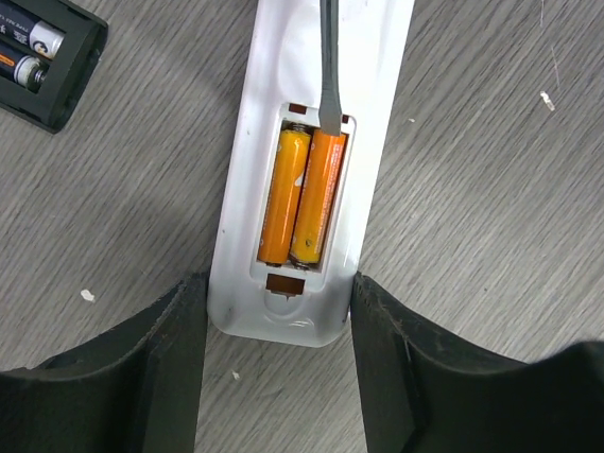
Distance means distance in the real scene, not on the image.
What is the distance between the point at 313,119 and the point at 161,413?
0.094 meters

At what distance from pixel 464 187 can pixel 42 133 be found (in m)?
0.153

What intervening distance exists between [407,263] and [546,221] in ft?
0.195

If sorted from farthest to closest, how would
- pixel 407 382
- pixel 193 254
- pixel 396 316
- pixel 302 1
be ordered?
pixel 193 254
pixel 302 1
pixel 396 316
pixel 407 382

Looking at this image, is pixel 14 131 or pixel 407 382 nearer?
pixel 407 382

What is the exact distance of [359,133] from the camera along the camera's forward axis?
0.447 feet

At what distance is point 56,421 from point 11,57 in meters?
0.121

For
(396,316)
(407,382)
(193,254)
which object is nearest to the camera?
(407,382)

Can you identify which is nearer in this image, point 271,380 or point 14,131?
point 14,131

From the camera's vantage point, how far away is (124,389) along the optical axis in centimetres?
6.7

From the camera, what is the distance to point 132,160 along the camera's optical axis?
5.64 inches

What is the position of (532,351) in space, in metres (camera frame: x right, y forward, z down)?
(0.096, 0.174, 0.052)

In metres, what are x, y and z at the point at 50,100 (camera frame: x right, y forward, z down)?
(-0.078, 0.127, -0.039)

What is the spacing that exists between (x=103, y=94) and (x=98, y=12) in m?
0.027

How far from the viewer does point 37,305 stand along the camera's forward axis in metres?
0.145

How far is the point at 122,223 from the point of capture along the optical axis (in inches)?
5.73

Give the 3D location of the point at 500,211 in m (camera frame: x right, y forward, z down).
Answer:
(0.078, 0.165, -0.006)

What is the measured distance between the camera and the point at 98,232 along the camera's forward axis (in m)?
0.145

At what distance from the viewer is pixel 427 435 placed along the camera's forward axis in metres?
0.070

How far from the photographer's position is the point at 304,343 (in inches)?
5.72

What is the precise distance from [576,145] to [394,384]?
13.4cm

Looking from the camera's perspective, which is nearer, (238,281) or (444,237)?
(238,281)

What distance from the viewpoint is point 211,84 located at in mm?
144
